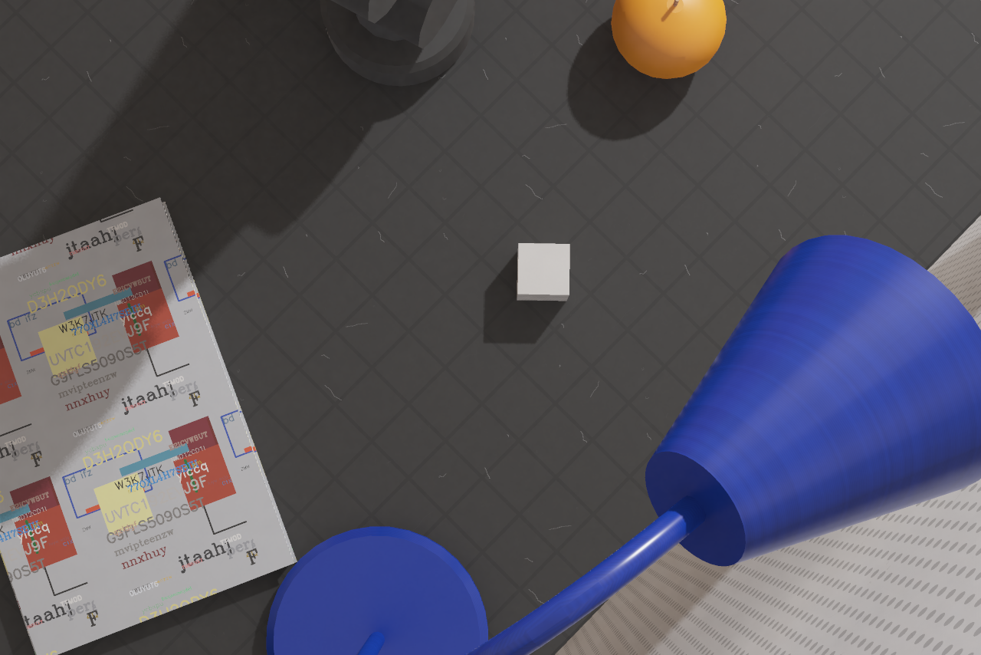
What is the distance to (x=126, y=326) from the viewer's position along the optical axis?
87.4 centimetres

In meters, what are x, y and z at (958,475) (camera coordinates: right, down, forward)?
(0.146, 0.046, 0.456)

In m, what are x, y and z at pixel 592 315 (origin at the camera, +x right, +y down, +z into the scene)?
(0.062, -0.007, 0.889)

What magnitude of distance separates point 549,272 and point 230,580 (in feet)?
0.858

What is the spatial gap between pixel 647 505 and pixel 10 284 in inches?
15.95

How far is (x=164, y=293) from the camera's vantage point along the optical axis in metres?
0.876

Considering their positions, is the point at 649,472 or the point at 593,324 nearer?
the point at 649,472

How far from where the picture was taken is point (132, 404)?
0.870 m

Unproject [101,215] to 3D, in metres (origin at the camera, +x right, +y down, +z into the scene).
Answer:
(-0.239, -0.068, 0.896)

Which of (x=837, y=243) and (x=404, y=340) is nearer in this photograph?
(x=837, y=243)

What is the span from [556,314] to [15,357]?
325 mm

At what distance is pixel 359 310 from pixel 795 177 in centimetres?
28.0

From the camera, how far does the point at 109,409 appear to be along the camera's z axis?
34.23 inches

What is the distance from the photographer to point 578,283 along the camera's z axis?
0.891 meters

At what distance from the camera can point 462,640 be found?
85.3 cm

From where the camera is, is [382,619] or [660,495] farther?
[382,619]

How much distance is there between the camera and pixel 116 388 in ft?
2.857

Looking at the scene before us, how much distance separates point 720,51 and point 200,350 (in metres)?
0.368

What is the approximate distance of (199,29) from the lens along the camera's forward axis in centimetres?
90.7

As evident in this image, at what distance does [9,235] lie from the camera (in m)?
0.894

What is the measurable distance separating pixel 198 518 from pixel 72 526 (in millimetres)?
74
